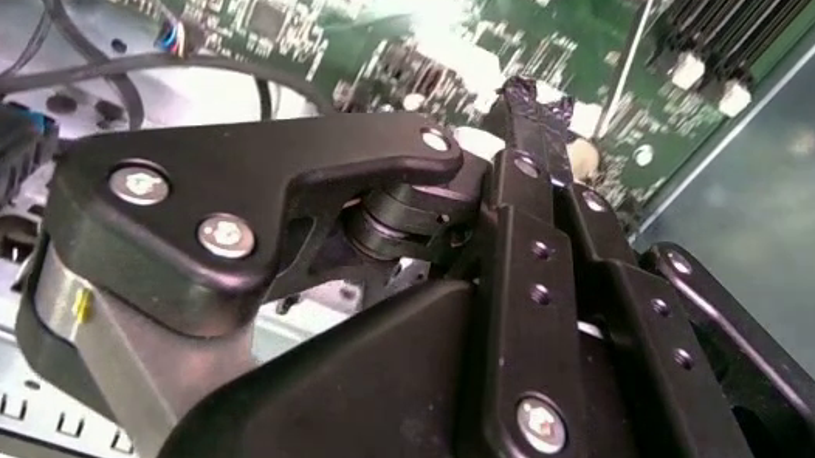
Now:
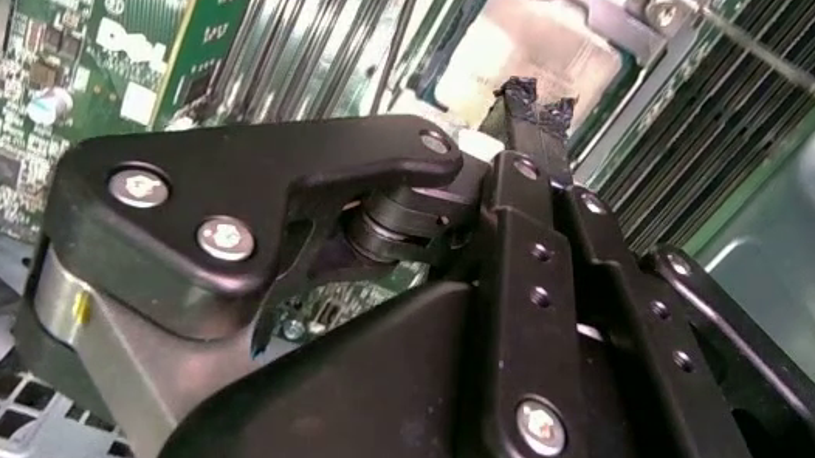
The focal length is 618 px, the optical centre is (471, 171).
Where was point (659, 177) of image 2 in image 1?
out of view
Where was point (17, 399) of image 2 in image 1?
hidden
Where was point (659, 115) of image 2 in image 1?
out of view
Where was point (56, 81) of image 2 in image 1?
out of view
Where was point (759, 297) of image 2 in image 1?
out of view
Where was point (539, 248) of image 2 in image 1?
on the gripper
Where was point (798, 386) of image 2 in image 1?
on the gripper
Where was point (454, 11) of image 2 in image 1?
out of view
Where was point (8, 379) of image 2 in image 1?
hidden
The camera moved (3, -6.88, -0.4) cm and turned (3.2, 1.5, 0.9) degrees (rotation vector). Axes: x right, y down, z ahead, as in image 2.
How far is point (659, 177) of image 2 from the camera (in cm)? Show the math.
Same point in image 1: out of view, so can't triangulate
Depth by eye ≈ 20.0 cm
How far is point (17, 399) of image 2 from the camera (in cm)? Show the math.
Same point in image 1: hidden, so can't triangulate
Depth by eye ≈ 23.4 cm
